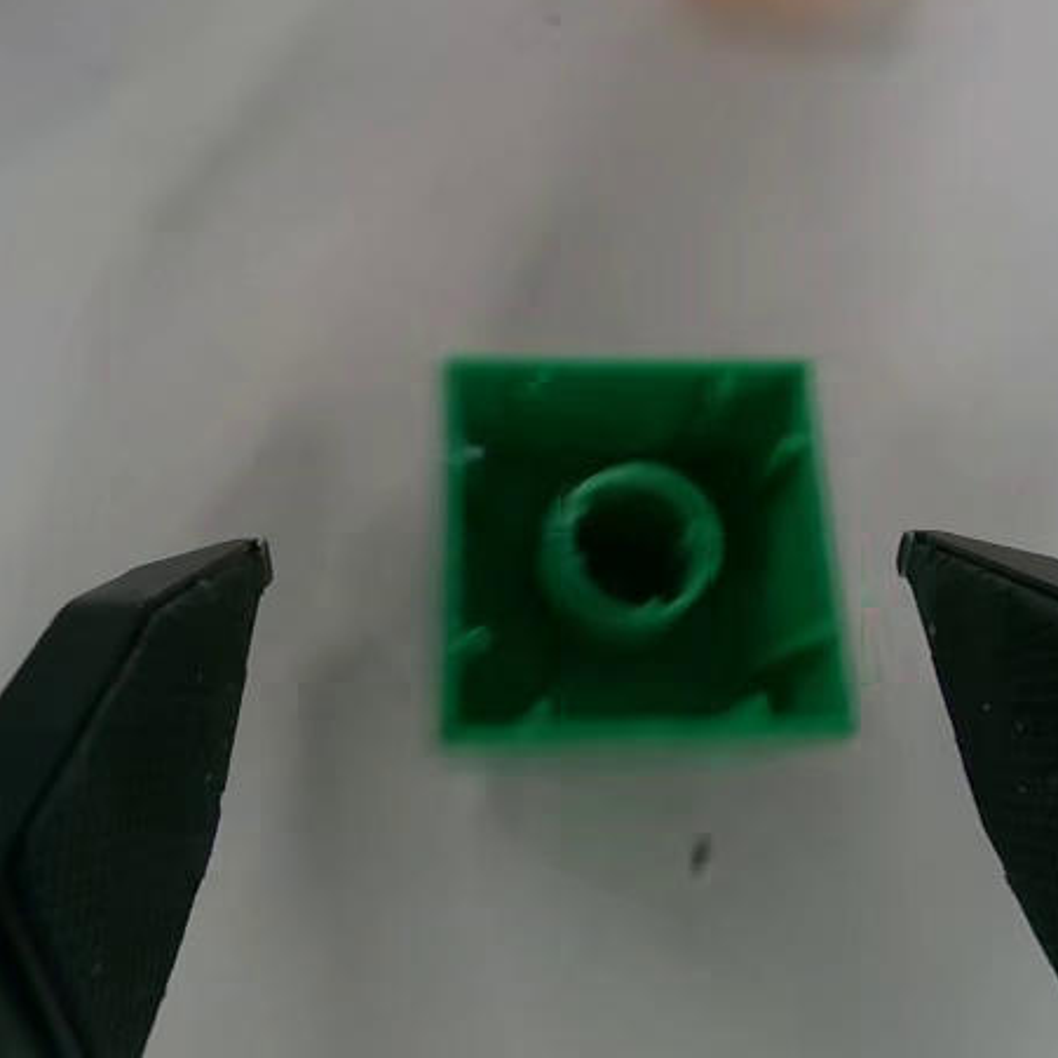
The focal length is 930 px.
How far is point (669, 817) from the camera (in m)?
0.100
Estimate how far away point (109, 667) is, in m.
0.068
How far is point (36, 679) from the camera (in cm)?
6.6
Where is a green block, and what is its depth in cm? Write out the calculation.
Pixel: (658, 482)
Opposite edges: (446, 553), (833, 553)
Apparent size = 833 − 446 = 387 px
Real size ≈ 4.2 cm
Distance from the camera = focal length × real size / apparent size = 930 × 4.2 / 387 = 10.1 cm
